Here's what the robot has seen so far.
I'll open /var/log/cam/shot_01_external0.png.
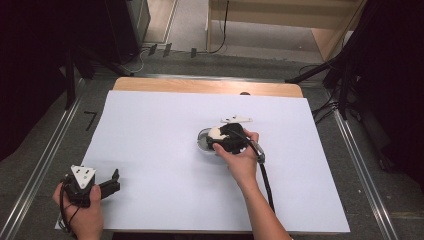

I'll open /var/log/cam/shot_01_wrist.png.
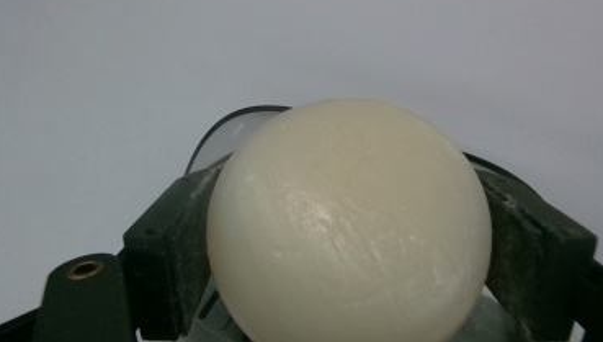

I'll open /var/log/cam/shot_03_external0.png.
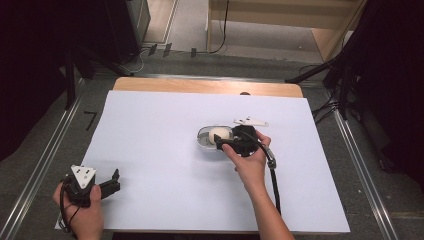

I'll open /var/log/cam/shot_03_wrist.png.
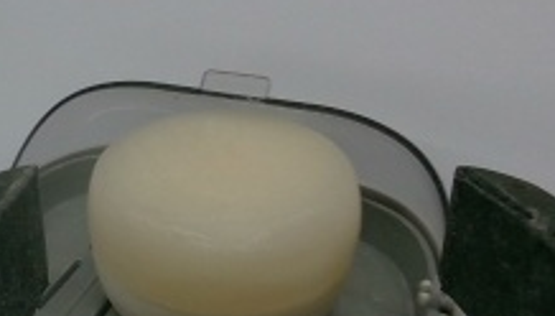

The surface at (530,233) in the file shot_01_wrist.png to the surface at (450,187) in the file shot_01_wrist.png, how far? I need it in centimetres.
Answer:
The 3D distance between the surface at (530,233) in the file shot_01_wrist.png and the surface at (450,187) in the file shot_01_wrist.png comes to 1.8 centimetres.
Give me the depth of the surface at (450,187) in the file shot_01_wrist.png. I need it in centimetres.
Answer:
Looking through the camera, the surface at (450,187) in the file shot_01_wrist.png is about 7.2 centimetres away.
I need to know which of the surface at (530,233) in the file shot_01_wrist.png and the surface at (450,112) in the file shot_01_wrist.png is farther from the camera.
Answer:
Between the surface at (530,233) in the file shot_01_wrist.png and the surface at (450,112) in the file shot_01_wrist.png, the more distant from the lens is the surface at (450,112) in the file shot_01_wrist.png.
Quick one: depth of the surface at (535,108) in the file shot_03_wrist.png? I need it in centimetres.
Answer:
The image puts the surface at (535,108) in the file shot_03_wrist.png at a depth of 21.0 centimetres.
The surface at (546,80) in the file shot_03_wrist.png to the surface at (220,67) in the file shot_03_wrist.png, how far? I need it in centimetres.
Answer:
The direct distance between the surface at (546,80) in the file shot_03_wrist.png and the surface at (220,67) in the file shot_03_wrist.png works out to 12.3 centimetres.
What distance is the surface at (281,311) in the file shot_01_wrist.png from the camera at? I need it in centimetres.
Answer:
The camera sees the surface at (281,311) in the file shot_01_wrist.png at a depth of 6.6 centimetres.
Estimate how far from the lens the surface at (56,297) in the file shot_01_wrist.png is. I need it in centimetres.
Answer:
The surface at (56,297) in the file shot_01_wrist.png has a depth from the camera of 5.7 centimetres.
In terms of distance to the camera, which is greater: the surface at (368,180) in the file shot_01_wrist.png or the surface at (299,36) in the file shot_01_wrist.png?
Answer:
Between the surface at (368,180) in the file shot_01_wrist.png and the surface at (299,36) in the file shot_01_wrist.png, the object deeper in the scene is the surface at (299,36) in the file shot_01_wrist.png.
